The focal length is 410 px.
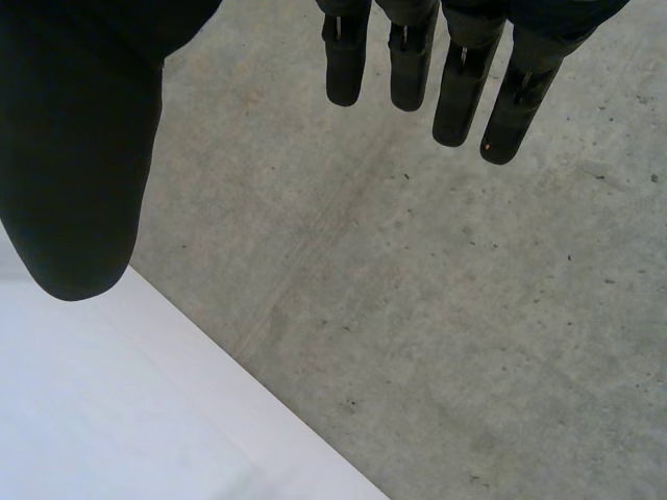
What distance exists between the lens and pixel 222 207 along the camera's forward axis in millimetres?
764

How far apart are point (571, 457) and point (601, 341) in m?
0.164

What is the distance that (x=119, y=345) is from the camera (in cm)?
55.2

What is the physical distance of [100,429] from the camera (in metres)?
0.407

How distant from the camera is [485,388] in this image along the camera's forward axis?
0.596 metres

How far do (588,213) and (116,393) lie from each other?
0.656 metres

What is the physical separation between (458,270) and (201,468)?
1.416ft

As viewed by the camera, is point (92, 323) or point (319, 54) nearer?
point (92, 323)

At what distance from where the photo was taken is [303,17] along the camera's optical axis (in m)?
0.749

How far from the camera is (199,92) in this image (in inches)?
31.71

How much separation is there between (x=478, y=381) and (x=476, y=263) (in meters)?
0.174

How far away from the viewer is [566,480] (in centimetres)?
55.3

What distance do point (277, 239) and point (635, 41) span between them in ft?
2.008

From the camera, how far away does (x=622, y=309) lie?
1.812 ft

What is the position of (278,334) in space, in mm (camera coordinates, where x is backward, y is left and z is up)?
(-704, 87, -151)

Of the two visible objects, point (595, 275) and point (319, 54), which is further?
point (319, 54)

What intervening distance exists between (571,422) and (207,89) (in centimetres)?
82.8

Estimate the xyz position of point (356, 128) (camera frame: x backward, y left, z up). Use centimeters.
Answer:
(-69.6, -4.6, 20.0)

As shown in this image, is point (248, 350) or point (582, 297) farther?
point (248, 350)

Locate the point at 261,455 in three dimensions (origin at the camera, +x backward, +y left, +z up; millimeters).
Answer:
(-524, 88, -269)

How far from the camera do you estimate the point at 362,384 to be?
0.652 metres
